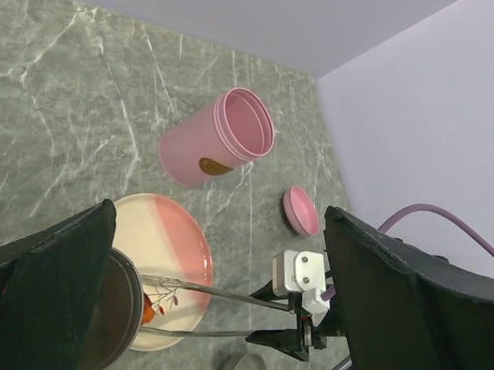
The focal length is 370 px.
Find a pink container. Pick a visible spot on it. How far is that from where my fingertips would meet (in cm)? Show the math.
Where the fingertips would meet: pixel (218, 212), depth ≈ 14.9 cm
Pink container: pixel (229, 134), depth ≈ 49.1 cm
Forward = object depth - fingertip depth = 49.1 - 14.9 = 34.2 cm
Right of the fingertips ≈ 0.1 cm
Down from the fingertips ≈ -6.4 cm
Total distance = √(forward² + right² + down²) = √(34.2² + 0.1² + (-6.4)²) = 34.8 cm
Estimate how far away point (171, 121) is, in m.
0.632
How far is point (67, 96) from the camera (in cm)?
51.0
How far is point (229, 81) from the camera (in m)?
0.786
